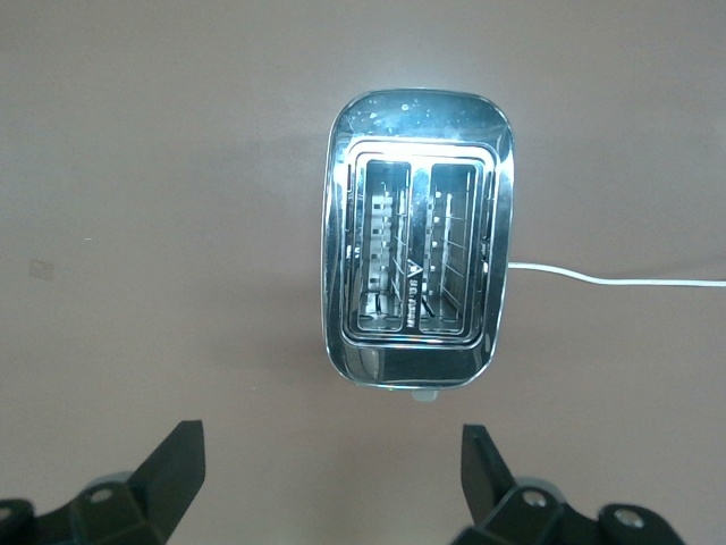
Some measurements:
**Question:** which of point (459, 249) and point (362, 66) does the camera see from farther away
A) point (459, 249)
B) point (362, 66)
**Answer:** B) point (362, 66)

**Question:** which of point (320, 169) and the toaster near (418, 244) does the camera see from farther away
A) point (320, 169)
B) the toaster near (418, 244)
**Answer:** A) point (320, 169)

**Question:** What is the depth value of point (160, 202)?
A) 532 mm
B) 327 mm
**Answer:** A) 532 mm

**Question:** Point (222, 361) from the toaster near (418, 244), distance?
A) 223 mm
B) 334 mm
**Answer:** B) 334 mm

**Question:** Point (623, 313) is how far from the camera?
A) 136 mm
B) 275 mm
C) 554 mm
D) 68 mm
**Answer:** C) 554 mm

